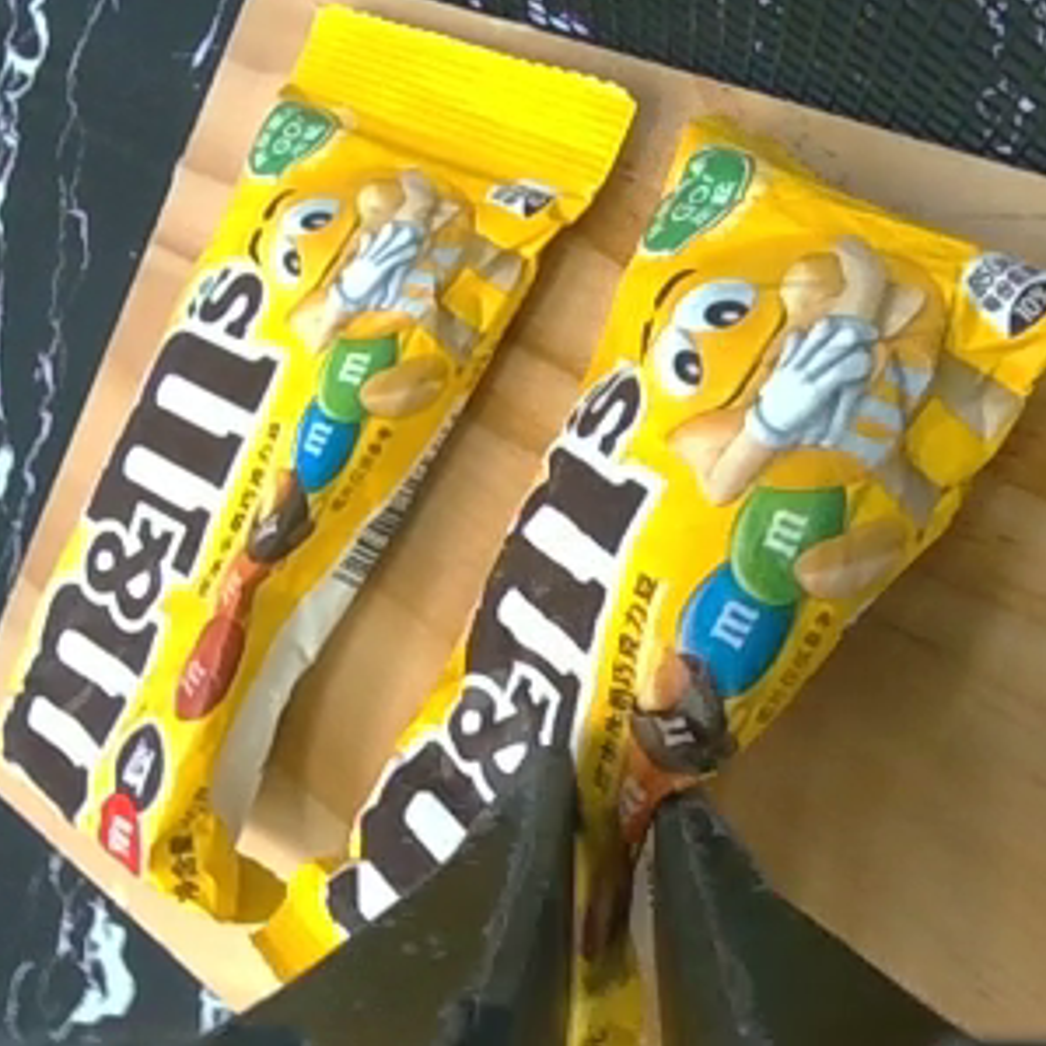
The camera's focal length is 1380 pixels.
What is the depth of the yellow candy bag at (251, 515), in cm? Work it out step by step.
Physical span ≈ 12.2 cm
Edge pixels: (93, 834), (482, 51)
Span in pixels = √((482 - 93)² + (834 - 51)²) = 874 px
Depth = focal length × physical span / span in pixels = 1380 × 12.2 / 874 = 19.3 cm
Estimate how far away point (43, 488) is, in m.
0.505
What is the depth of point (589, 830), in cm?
14.5
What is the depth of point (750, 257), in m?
0.152
